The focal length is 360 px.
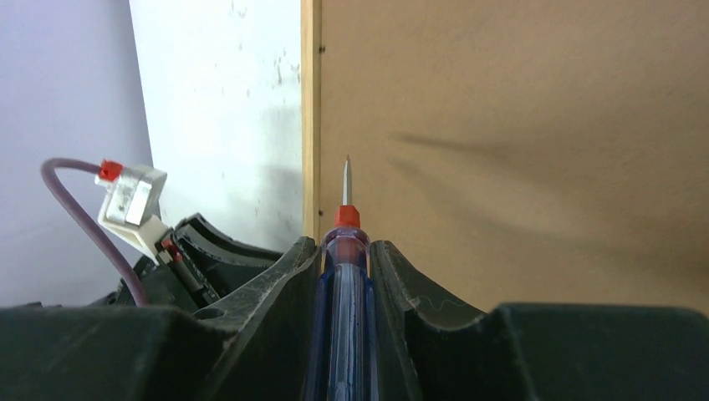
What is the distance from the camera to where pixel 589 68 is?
0.523ft

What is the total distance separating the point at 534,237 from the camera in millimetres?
192

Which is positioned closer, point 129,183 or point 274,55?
point 129,183

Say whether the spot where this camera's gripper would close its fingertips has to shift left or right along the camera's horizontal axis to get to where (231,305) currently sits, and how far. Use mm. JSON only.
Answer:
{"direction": "left", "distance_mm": 23}

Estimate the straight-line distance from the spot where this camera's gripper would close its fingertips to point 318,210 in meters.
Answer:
0.178

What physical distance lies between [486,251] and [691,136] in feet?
0.350

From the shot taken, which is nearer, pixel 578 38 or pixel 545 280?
pixel 578 38

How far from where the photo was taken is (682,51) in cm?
13.7

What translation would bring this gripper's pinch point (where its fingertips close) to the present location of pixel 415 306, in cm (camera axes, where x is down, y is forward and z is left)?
(0.5, -7.2, -1.7)

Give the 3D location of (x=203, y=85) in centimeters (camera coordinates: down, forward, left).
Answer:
(-14.4, 45.2, 18.6)

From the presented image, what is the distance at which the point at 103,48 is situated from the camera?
61.7 centimetres

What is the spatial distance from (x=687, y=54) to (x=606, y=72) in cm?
2.6

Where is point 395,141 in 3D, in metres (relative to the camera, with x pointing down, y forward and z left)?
(-0.040, 0.246, -0.030)

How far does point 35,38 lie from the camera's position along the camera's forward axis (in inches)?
21.95

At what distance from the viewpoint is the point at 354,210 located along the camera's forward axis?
0.169 metres

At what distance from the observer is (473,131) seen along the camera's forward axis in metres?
0.205

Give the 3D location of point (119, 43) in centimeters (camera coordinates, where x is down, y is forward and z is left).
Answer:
(-27.6, 63.2, 40.9)

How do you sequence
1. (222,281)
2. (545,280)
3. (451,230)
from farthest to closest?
(222,281)
(451,230)
(545,280)

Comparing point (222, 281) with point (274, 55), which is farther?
point (274, 55)

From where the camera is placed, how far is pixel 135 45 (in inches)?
25.49

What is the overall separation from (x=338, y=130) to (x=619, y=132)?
0.601 ft

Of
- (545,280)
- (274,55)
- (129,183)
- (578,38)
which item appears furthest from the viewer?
(274,55)

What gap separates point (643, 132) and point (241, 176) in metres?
0.374

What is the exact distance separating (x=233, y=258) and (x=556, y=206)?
0.241m

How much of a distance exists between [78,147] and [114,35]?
20.5 cm

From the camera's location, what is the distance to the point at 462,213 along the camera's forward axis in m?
0.221

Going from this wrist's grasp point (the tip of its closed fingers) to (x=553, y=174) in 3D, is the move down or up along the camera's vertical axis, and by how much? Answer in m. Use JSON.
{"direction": "up", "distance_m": 0.031}
